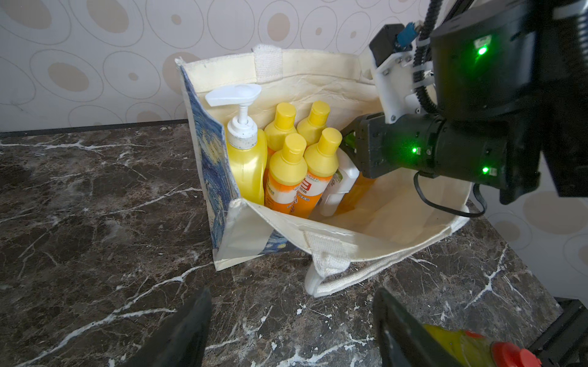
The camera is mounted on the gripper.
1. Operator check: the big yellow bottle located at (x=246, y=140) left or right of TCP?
Should be left.
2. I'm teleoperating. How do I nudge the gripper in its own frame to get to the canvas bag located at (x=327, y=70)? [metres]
The move is 0.051 m right, 0.089 m up and 0.259 m forward.
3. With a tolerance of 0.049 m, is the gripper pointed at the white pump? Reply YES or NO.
NO
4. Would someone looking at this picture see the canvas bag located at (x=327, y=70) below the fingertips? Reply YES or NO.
NO.
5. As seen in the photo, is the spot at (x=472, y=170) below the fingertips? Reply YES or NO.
NO.
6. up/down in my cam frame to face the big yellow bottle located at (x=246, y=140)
The answer is up.
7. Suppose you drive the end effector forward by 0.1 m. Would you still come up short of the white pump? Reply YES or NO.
YES
